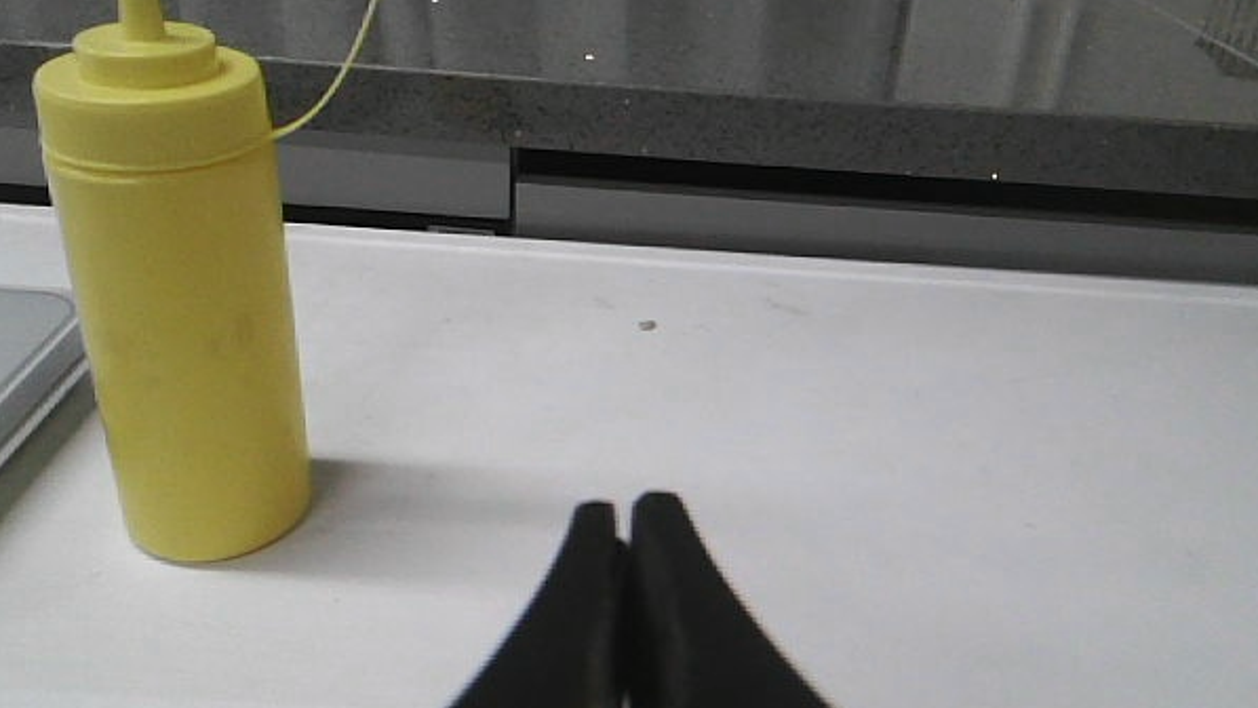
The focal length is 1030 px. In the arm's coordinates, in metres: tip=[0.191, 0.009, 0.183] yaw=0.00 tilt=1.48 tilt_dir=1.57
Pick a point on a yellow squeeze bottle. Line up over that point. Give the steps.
Yellow squeeze bottle: pixel (152, 112)
Spot straight below the gripper: below the image
Offset right in the image ≈ -0.131 m
Offset up in the image ≈ 0.183 m
Image right, in the arm's axes = (cos(yaw), sin(yaw)) = (cos(0.00), sin(0.00)) = (1.000, 0.000)
Image up, in the arm's axes = (-sin(yaw), cos(yaw)) = (0.000, 1.000)
Move = offset right × image right + offset up × image up = -0.131 × (1.000, 0.000) + 0.183 × (0.000, 1.000) = (-0.131, 0.183) m
New position = tip + move = (0.191, 0.009) + (-0.131, 0.183) = (0.060, 0.192) m
Length of the move = √((-0.131)² + 0.183²) = 0.225 m
Lined up before moving (within 0.02 m)? 0.225 ≥ 0.02, so no
